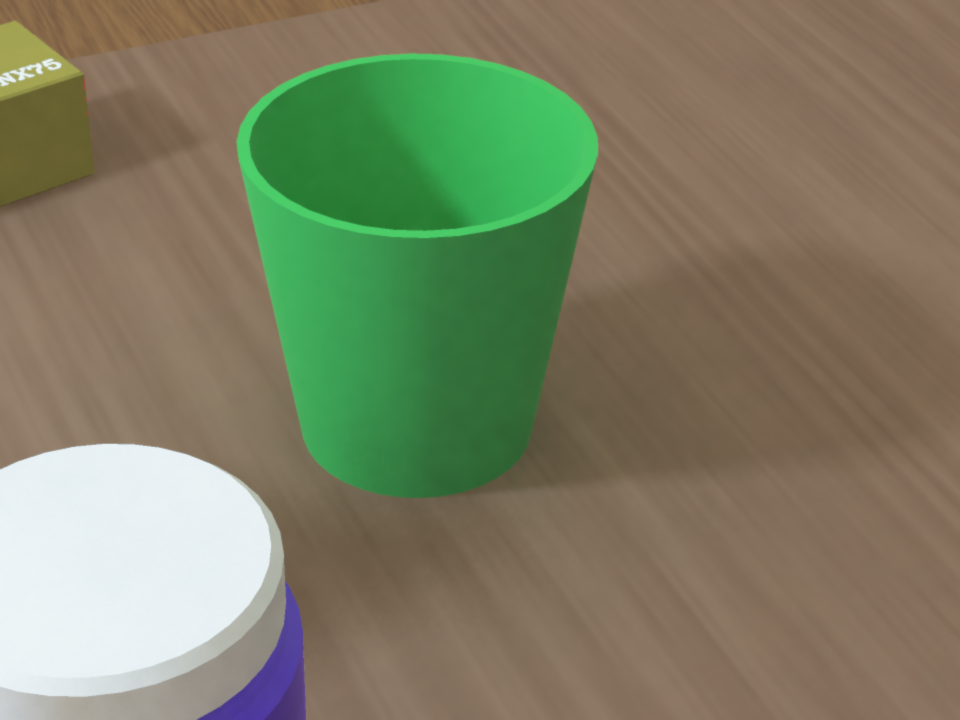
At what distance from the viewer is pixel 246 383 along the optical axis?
58.3 cm

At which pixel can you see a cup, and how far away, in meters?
[413, 309], 0.498 meters

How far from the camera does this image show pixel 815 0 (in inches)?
30.61

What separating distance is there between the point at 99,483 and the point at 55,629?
36 mm

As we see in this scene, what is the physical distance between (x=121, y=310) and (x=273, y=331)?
45mm

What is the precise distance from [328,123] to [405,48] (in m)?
0.197

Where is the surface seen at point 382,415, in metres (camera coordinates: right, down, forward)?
(-0.024, 0.014, 0.525)

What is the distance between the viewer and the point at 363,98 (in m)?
0.553

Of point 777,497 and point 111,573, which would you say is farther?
point 777,497

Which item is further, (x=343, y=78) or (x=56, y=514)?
(x=343, y=78)

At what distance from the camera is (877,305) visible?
620 millimetres

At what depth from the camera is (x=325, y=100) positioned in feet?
1.795

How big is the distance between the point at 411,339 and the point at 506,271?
0.094ft

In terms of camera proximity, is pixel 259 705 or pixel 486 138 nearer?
pixel 259 705

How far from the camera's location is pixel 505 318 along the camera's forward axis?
1.671 feet

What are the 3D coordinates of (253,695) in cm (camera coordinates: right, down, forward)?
(-3.7, 5.5, 34.8)

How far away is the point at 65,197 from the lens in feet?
2.160

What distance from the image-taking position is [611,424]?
0.572 m
